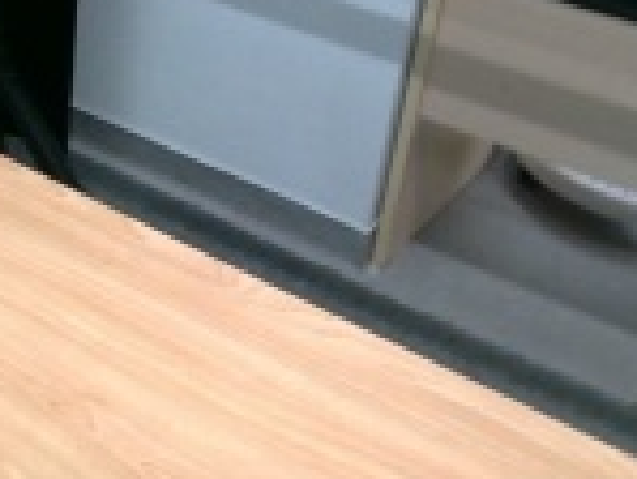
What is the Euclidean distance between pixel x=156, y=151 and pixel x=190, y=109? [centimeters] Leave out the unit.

14.5

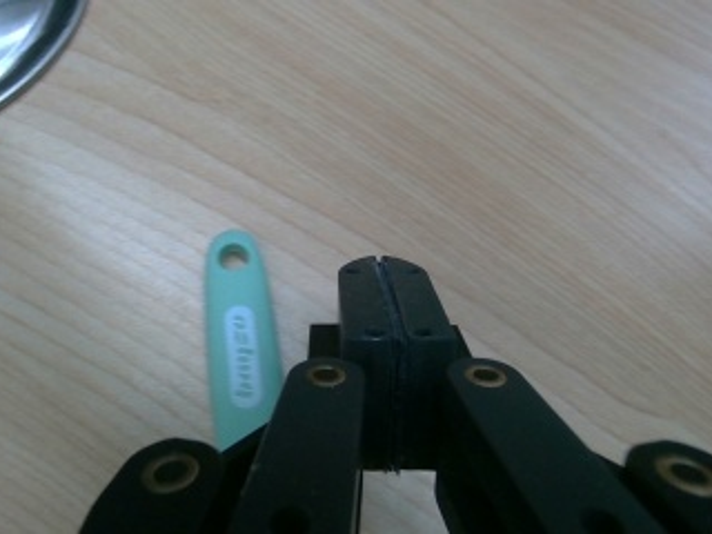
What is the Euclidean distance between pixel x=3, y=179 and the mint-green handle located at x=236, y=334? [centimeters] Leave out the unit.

8.1

